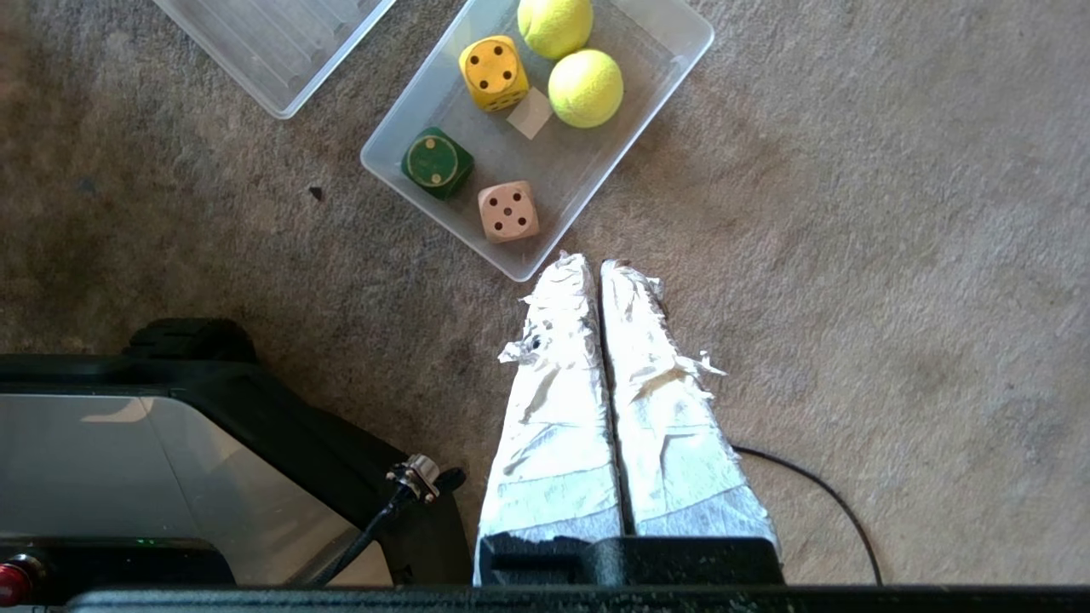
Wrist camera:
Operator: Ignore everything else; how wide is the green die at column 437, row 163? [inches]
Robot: 2.2 in
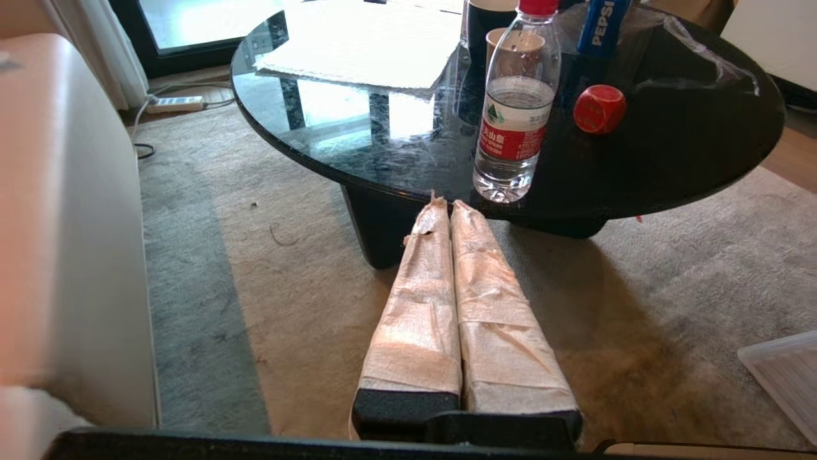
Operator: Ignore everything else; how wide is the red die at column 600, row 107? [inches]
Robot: 2.5 in
